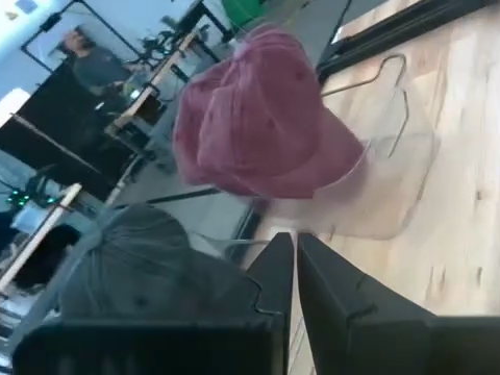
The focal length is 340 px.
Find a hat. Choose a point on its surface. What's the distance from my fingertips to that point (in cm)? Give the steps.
Where the fingertips would meet: pixel (295, 249), depth ≈ 11.0 cm
Hat: pixel (266, 145), depth ≈ 33.6 cm
Forward = object depth - fingertip depth = 33.6 - 11.0 = 22.6 cm
Right of the fingertips ≈ -0.9 cm
Down from the fingertips ≈ -6.4 cm
Straight-line distance = sqrt(forward^2 + right^2 + down^2) = sqrt(22.6^2 + (-0.9)^2 + (-6.4)^2) = 23.5 cm
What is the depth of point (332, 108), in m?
0.584
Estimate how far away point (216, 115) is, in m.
0.327
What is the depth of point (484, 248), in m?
0.270
